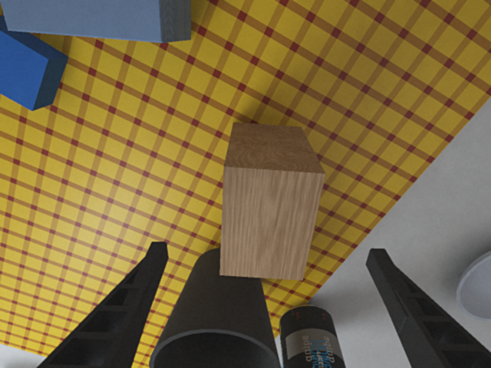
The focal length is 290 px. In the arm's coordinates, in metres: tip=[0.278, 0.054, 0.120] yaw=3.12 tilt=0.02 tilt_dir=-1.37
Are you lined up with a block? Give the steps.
Block: at (268, 202)
Where the gripper would land: (265, 221)
Error right in the image ~ 0.001 m
Error up in the image ~ 0.011 m
Image right, in the arm's axes = (cos(yaw), sin(yaw)) = (cos(3.12), sin(3.12)) = (-1.000, 0.022)
Image up, in the arm's axes = (-sin(yaw), cos(yaw)) = (-0.022, -1.000)
Move = error right * image right + error up * image up = 0.001 * (-1.000, 0.022) + 0.011 * (-0.022, -1.000) = (-0.001, -0.011) m
Goal = tip + move = (0.278, 0.054) + (-0.001, -0.011) = (0.277, 0.043) m
Length of the move = sqrt((-0.001)**2 + (-0.011)**2) = 0.011 m
Lined up (within 0.02 m)? 0.011 < 0.02, so yes
